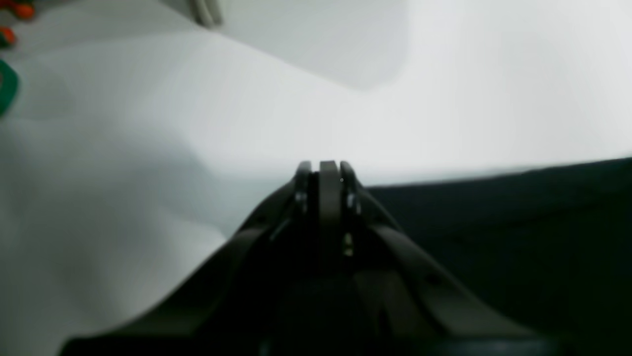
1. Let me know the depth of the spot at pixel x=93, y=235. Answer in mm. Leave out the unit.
219
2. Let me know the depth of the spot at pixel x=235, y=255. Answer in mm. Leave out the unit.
68
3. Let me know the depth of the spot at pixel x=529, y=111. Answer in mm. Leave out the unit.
247
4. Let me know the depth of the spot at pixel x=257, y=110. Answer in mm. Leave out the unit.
245
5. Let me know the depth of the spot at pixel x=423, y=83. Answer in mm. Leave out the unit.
252
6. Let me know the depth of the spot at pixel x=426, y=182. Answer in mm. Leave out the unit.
229
